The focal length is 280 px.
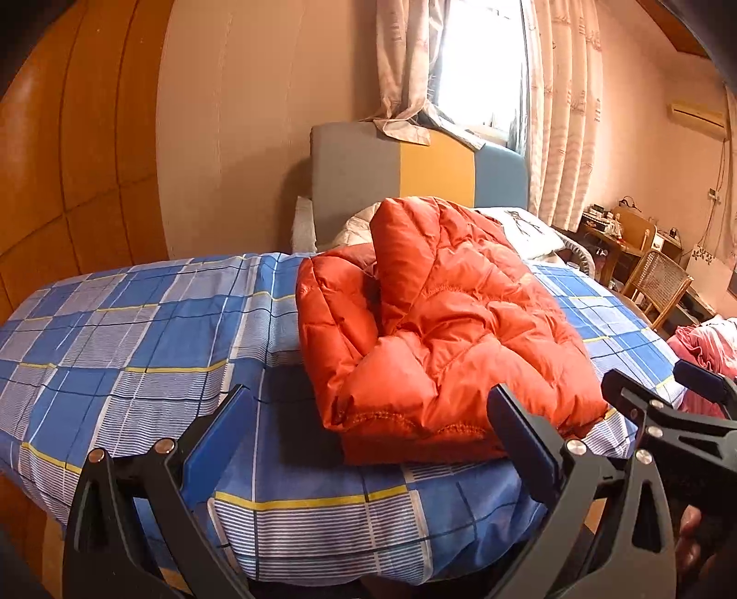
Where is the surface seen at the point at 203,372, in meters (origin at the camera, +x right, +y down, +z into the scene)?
(-0.192, 0.075, 0.287)

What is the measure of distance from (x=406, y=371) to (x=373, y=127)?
1.192 meters

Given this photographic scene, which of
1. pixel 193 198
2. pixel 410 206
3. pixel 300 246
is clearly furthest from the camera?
pixel 193 198

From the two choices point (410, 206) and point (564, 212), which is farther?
point (564, 212)

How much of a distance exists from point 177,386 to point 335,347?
0.725 feet

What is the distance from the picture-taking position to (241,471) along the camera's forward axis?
193 millimetres

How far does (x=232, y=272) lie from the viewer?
48.9 cm

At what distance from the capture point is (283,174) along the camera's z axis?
4.251 ft

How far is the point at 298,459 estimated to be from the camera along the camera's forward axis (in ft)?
0.699

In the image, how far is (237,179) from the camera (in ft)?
4.183

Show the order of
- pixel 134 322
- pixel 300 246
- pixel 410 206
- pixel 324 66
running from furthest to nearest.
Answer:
pixel 324 66 > pixel 300 246 > pixel 134 322 > pixel 410 206

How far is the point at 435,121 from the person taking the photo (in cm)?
108.3

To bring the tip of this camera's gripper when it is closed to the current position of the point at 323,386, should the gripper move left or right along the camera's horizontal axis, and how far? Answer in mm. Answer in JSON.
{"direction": "left", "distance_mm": 27}

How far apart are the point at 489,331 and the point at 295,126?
1.420 metres

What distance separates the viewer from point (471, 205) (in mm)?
1206

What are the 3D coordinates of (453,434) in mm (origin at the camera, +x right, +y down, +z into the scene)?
(53, 77, 157)

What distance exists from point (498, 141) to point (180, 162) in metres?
1.788

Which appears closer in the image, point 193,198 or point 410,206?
point 410,206

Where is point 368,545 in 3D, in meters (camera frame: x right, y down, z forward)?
(0.001, 0.174, 0.155)

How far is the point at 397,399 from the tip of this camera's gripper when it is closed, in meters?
0.031

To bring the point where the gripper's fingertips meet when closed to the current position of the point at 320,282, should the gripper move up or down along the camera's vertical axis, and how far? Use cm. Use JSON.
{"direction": "up", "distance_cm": 5.5}

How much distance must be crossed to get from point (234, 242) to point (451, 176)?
3.905ft

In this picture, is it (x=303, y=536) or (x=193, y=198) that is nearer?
(x=303, y=536)

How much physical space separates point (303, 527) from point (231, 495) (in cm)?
6.4

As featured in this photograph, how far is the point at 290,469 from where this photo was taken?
0.668 feet

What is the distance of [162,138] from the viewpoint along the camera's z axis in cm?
105.8

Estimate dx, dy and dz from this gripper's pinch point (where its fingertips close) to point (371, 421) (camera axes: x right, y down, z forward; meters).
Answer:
(0.003, 0.030, 0.022)
